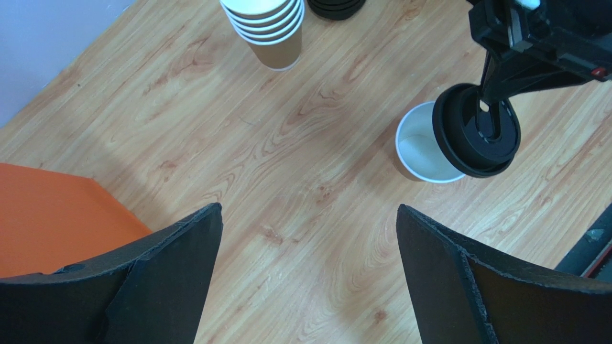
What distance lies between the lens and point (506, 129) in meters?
0.274

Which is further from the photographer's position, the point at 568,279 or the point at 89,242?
the point at 89,242

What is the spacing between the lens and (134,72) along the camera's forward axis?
1.546ft

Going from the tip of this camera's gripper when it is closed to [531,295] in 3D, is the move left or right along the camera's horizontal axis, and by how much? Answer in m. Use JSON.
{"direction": "right", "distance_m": 0.043}

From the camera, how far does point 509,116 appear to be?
10.96 inches

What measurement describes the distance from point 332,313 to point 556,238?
11.77 inches

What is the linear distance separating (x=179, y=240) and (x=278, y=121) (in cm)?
35.4

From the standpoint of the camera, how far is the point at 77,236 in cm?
30.9

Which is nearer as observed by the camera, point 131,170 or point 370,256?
point 370,256

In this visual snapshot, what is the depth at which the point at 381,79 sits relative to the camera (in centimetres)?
43.8

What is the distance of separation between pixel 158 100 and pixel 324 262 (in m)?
0.337

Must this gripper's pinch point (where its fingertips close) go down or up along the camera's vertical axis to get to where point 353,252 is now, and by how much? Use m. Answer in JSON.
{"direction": "down", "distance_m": 0.081}

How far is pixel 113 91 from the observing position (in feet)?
1.539

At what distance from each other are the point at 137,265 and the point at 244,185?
14.02 inches

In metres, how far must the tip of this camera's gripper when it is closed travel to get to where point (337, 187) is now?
0.273

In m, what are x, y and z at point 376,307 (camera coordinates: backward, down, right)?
(-0.391, 0.168, 0.083)

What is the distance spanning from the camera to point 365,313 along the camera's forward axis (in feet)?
1.284

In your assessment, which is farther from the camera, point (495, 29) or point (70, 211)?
point (70, 211)

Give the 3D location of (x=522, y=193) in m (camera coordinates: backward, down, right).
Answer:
(-0.399, 0.024, 0.275)

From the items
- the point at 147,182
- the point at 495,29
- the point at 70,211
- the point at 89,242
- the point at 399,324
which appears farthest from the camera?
the point at 147,182

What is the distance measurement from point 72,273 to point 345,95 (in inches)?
16.00

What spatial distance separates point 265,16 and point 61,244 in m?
0.295

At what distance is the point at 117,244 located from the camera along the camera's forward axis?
0.345 meters

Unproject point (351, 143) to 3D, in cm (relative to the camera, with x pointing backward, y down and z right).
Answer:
(-42.7, -4.3, 5.6)

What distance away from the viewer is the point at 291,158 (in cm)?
43.1

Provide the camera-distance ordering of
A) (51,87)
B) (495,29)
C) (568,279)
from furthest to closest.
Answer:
1. (51,87)
2. (495,29)
3. (568,279)

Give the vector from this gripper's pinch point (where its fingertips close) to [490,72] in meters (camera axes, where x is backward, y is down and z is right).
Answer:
(-0.086, -0.097, 0.138)
